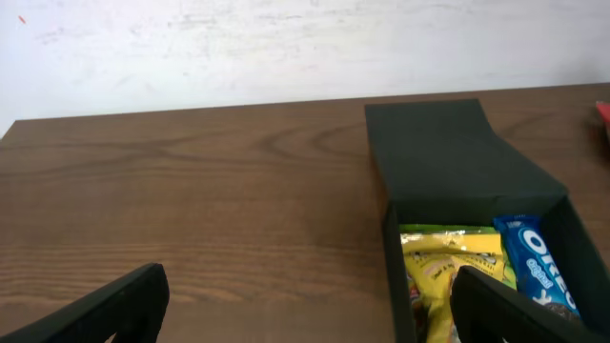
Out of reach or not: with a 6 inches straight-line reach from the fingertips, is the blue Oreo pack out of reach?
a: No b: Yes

b

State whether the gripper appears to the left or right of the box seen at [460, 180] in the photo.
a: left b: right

a

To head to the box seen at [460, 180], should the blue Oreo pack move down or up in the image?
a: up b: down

a

